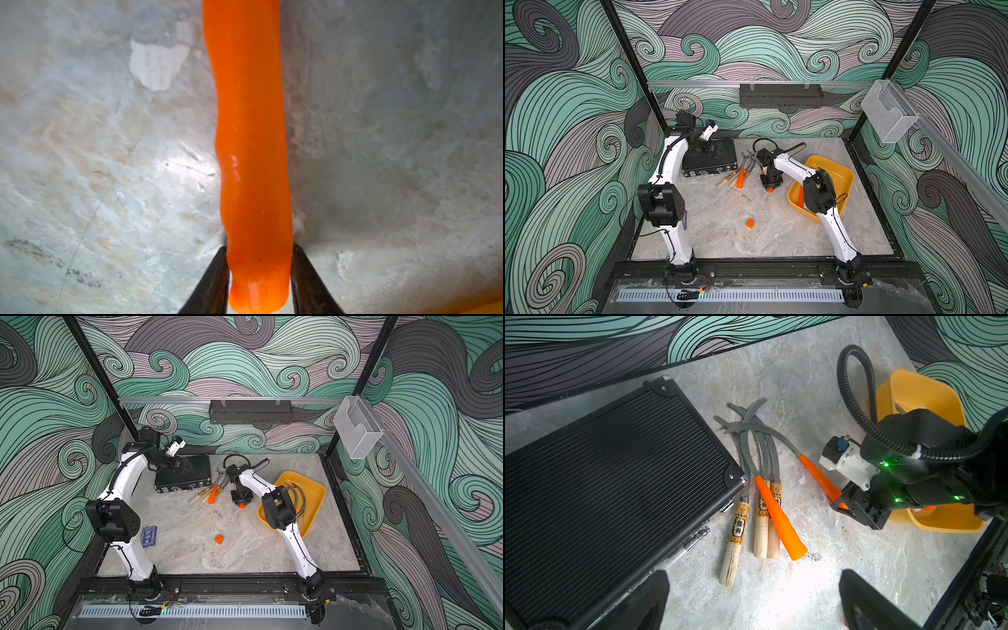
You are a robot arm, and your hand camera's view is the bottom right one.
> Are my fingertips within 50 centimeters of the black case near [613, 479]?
Yep.
